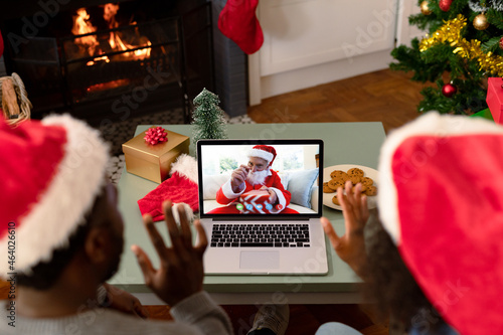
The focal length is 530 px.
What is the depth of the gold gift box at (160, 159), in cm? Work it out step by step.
Edges: (122, 151), (189, 151)
Actual size ≈ 21.5 cm
Size in pixels = 189 − 122 = 67 px
Distance from the camera = focal length × actual size / size in pixels = 530 × 21.5 / 67 = 170.1 cm
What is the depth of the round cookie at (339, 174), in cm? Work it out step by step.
Edges: (330, 174), (347, 174)
Actual size ≈ 5.3 cm
Size in pixels = 347 − 330 = 17 px
Distance from the camera = focal length × actual size / size in pixels = 530 × 5.3 / 17 = 165.2 cm
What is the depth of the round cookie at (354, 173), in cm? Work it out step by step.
Edges: (346, 172), (364, 173)
Actual size ≈ 5.4 cm
Size in pixels = √((364 − 346)² + (173 − 172)²) = 18 px
Distance from the camera = focal length × actual size / size in pixels = 530 × 5.4 / 18 = 159.0 cm
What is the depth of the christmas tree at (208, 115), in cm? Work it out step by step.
Edges: (205, 87), (208, 139)
Actual size ≈ 16.7 cm
Size in pixels = √((208 − 205)² + (139 − 87)²) = 52 px
Distance from the camera = focal length × actual size / size in pixels = 530 × 16.7 / 52 = 170.2 cm
